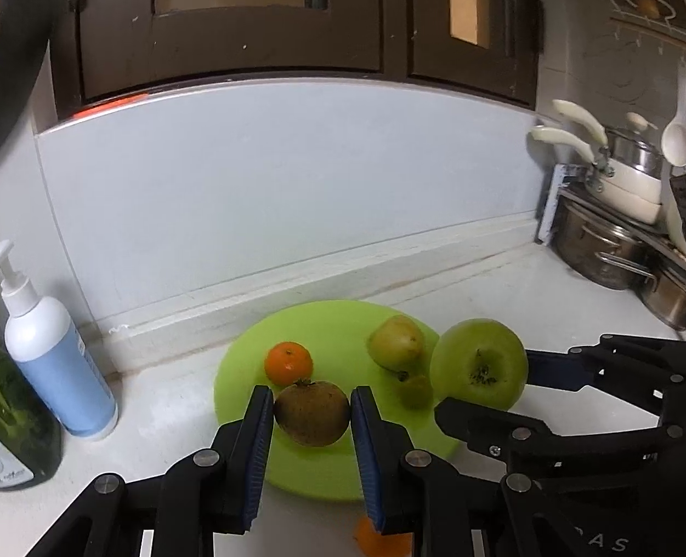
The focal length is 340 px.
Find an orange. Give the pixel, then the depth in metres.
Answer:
(382, 544), 0.150 metres

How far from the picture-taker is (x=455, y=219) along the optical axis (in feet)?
1.516

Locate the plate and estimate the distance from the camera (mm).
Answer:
(238, 372), 279 mm

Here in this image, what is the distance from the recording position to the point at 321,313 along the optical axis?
0.354m

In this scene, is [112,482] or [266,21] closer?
[112,482]

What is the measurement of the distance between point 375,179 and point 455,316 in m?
0.184

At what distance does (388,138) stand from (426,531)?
353mm

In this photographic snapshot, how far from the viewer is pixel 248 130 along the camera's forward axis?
0.263 meters

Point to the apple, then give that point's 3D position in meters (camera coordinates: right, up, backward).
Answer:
(477, 362), at (0.060, -0.036, -0.137)

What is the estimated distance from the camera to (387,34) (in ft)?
1.115

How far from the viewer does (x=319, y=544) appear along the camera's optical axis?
0.565 feet

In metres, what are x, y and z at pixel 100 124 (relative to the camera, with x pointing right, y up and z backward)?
(-0.181, 0.126, -0.191)

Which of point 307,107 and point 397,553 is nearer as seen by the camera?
point 397,553

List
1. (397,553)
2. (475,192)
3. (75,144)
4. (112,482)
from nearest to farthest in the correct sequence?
(112,482) → (397,553) → (75,144) → (475,192)

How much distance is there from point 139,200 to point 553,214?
2.123 ft

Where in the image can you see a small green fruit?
[418, 391]

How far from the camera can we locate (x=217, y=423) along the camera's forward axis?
251mm

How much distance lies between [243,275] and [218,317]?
0.049 m

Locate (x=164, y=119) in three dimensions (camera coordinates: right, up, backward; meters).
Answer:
(-0.137, 0.131, -0.220)

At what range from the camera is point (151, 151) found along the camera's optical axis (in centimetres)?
22.7

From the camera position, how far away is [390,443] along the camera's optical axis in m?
0.081

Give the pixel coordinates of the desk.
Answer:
[183, 419]
